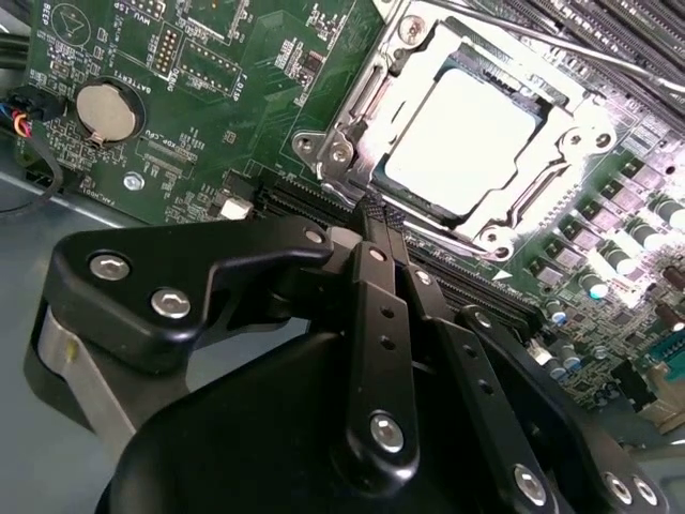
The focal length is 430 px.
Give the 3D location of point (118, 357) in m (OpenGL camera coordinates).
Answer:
(-0.037, -0.017, -0.070)

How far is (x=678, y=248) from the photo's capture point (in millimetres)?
179

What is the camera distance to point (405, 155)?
15.1cm

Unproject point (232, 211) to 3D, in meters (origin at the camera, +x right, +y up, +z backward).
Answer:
(-0.039, 0.016, -0.153)

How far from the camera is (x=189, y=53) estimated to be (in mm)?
141

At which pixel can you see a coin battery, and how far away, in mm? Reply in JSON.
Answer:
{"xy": [108, 107], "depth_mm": 145}

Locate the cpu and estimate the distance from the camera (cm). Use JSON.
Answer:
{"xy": [460, 133], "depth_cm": 14.6}

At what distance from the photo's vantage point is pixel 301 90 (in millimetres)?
147

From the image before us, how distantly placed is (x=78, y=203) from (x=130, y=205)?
19 millimetres

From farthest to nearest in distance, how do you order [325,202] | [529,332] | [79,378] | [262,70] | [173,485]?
[529,332] > [325,202] > [262,70] > [79,378] > [173,485]

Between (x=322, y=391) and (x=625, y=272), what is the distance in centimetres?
15.9

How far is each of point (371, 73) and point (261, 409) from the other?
11.3 cm

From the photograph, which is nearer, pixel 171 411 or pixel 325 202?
pixel 171 411

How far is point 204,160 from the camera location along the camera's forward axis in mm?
161

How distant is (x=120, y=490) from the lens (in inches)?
1.97

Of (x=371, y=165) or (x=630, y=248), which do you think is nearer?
(x=371, y=165)

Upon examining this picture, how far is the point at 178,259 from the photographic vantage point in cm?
8.2

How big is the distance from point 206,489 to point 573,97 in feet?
0.518

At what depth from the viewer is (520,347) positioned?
113mm
